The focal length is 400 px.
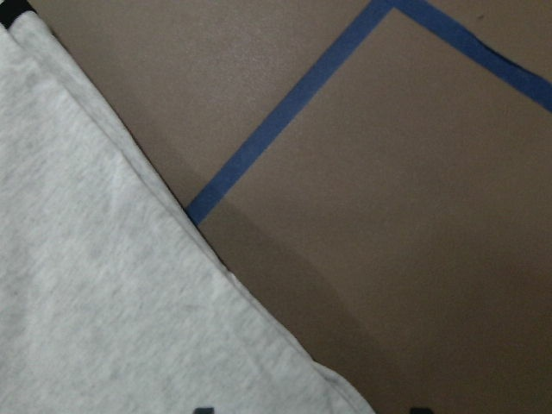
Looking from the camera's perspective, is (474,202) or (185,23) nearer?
(474,202)

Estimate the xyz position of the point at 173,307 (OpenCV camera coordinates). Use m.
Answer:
(-0.045, 0.045, 0.175)

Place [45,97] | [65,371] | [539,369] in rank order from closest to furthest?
[539,369] < [65,371] < [45,97]

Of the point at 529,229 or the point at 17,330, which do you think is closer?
the point at 529,229

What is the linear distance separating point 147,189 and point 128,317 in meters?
0.059

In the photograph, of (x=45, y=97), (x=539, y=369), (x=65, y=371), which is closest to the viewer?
(x=539, y=369)

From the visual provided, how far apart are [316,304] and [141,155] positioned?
0.108 m

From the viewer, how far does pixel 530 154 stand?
0.159 m

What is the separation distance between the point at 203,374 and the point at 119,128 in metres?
0.123

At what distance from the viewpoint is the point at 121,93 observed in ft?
0.672

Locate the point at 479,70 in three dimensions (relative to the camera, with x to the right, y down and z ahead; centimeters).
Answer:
(8.6, -5.7, 16.9)

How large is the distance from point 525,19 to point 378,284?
0.421 feet

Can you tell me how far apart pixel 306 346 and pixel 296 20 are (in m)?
0.149

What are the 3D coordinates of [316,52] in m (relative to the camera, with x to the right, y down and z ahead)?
(0.018, -0.071, 0.186)

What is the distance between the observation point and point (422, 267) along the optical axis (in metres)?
0.161

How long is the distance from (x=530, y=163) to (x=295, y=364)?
0.409 ft

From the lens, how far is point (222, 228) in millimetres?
182

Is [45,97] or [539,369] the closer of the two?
[539,369]

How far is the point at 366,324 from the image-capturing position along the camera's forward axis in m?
0.162

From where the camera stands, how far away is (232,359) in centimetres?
16.7

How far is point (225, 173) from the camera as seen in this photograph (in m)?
0.186

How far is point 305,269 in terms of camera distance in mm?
171

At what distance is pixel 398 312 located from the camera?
16.0 cm
